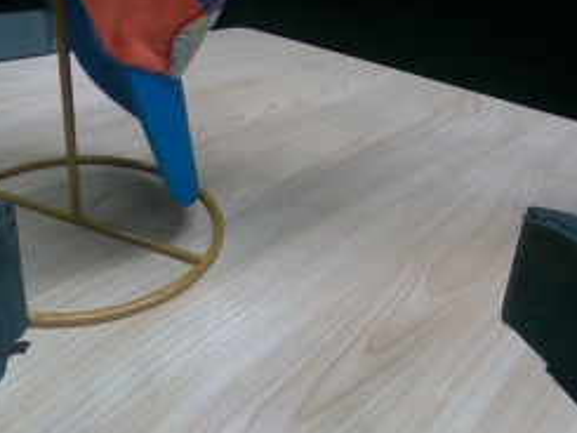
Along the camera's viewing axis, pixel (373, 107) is 50 cm out.
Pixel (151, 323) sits 21 cm from the camera.
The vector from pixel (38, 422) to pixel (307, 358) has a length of 10 cm.
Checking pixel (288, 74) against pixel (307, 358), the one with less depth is pixel (307, 358).
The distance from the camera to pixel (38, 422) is 17 cm.
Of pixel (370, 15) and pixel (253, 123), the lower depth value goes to pixel (253, 123).
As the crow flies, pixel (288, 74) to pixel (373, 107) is 11 cm.
